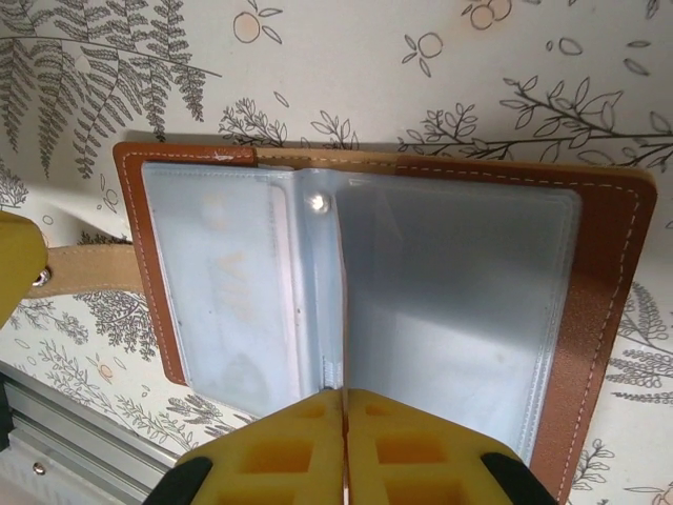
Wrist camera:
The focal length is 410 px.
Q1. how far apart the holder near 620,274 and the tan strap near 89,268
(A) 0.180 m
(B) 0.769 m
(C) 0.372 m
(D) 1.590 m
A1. A

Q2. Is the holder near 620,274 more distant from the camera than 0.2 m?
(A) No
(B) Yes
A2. A

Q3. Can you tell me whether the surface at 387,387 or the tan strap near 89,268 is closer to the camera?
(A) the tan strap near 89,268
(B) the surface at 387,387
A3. B

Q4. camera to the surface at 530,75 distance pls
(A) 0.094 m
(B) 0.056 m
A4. A

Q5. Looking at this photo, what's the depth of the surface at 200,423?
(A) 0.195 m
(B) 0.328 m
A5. A

